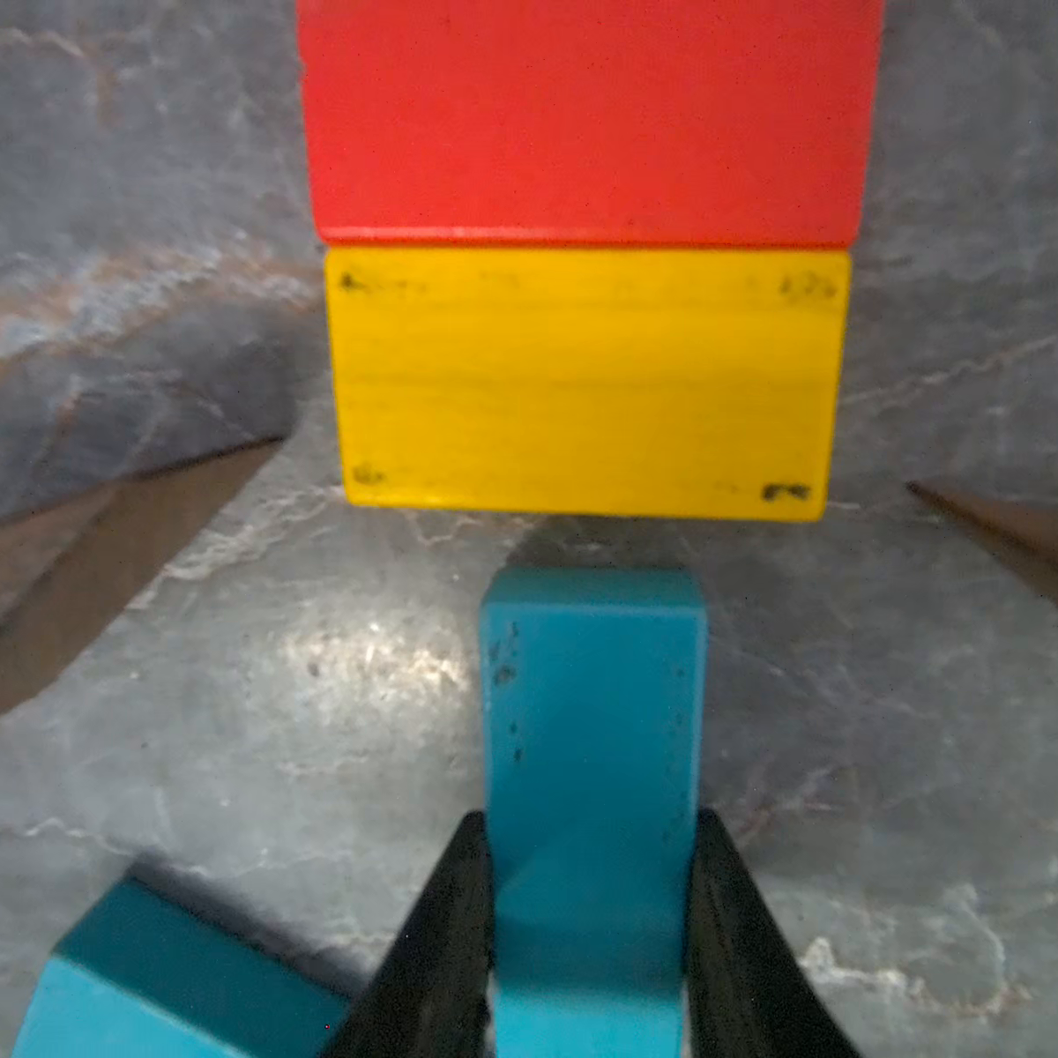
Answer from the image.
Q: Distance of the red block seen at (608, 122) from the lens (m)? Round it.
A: 0.06 m
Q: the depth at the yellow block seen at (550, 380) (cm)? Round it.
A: 7 cm
